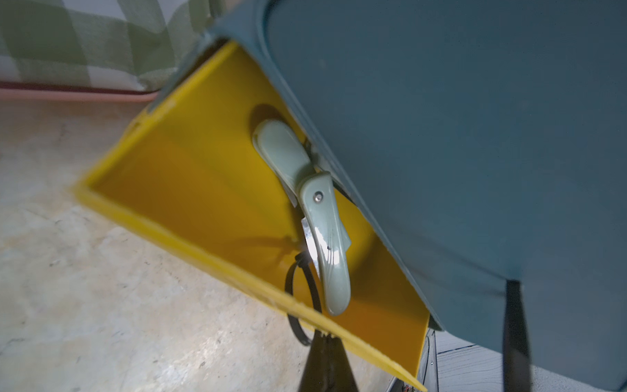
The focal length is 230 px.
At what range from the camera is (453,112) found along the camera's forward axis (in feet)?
0.13

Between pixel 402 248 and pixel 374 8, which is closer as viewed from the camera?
pixel 374 8

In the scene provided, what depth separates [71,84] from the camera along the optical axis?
0.407 ft

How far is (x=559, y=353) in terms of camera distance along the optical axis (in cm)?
9.3

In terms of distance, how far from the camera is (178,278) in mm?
169

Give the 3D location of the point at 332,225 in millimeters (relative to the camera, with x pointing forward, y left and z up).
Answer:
(133, -11, -17)

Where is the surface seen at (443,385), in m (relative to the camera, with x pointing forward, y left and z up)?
(0.608, -0.365, -0.499)

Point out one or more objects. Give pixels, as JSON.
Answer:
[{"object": "open yellow drawer", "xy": [196, 194]}]

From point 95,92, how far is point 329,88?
14.9 cm

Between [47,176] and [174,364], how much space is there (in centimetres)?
13.6

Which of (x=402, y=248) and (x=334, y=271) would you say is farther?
(x=334, y=271)

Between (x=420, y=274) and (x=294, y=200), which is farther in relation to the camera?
(x=294, y=200)

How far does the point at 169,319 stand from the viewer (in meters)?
0.16

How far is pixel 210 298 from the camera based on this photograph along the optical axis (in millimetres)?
185

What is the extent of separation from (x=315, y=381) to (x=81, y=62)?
17.3 centimetres

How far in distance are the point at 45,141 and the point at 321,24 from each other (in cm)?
16.5

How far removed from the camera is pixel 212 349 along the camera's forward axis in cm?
18.5

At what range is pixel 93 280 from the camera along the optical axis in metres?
0.14
